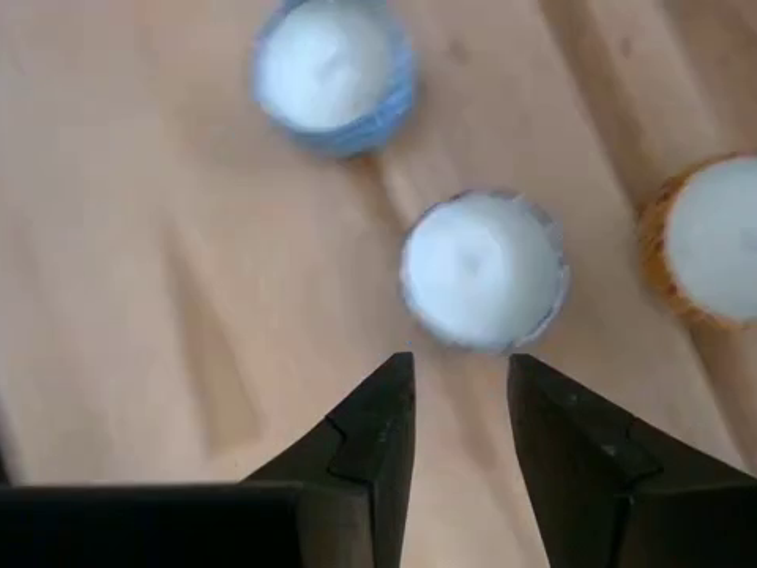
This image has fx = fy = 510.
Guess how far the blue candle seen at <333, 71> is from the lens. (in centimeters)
19.4 cm

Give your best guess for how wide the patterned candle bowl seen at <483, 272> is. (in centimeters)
6.1 cm

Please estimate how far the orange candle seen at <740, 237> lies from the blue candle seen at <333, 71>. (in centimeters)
15.7 cm

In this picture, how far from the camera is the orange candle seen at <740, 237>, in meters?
0.170 m

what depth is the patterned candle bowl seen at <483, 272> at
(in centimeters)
18.2 cm

